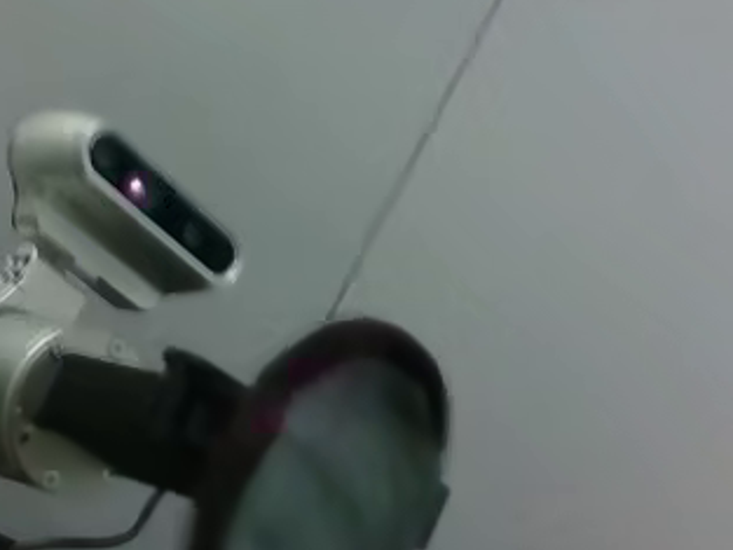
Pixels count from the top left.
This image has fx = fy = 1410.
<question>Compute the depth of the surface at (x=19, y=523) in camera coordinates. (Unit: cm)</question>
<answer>72.8 centimeters</answer>
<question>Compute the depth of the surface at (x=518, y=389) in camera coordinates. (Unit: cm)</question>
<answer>76.9 centimeters</answer>
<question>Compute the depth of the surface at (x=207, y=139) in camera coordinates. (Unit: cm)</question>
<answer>70.7 centimeters</answer>
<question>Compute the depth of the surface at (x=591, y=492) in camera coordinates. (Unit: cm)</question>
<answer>78.9 centimeters</answer>
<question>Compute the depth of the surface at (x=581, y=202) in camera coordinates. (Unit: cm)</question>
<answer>75.5 centimeters</answer>
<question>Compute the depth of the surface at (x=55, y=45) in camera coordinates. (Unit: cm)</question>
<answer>68.1 centimeters</answer>
